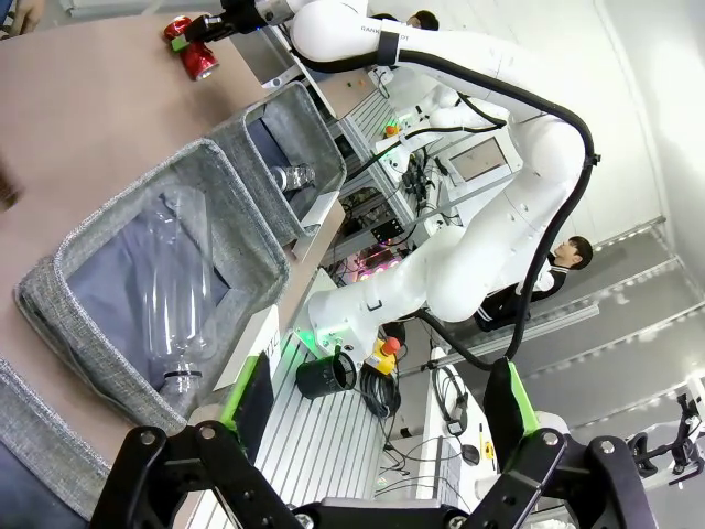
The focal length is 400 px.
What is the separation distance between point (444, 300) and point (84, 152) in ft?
2.071

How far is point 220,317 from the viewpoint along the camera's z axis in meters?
0.502

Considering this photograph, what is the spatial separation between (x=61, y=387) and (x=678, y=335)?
355.6cm

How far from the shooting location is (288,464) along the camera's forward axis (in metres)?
0.699

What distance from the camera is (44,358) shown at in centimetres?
29.7

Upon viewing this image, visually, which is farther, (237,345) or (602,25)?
(602,25)

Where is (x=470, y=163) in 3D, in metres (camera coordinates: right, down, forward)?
(0.791, -0.715, 2.538)

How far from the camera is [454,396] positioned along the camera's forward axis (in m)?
1.203

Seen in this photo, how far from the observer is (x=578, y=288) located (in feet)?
10.666

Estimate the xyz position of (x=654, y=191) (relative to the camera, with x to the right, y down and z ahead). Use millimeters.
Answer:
(2779, -729, 2884)

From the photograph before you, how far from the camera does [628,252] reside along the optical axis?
10.349 ft

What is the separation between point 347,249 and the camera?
85.02 inches

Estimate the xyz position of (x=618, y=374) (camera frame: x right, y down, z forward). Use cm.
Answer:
(205.5, 80.1, 254.4)

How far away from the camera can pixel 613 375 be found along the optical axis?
256.2 centimetres

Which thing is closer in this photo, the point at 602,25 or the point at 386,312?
the point at 386,312

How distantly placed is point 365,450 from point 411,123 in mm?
1680

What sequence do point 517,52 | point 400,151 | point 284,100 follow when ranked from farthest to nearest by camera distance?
point 400,151 → point 284,100 → point 517,52

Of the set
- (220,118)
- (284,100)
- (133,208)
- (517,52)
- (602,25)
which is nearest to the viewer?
(133,208)

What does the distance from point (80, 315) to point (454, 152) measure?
2.638m

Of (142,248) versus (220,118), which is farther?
(220,118)

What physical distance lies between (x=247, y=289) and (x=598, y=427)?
2.910 meters

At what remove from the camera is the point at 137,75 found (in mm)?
513

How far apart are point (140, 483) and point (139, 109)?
0.579 metres
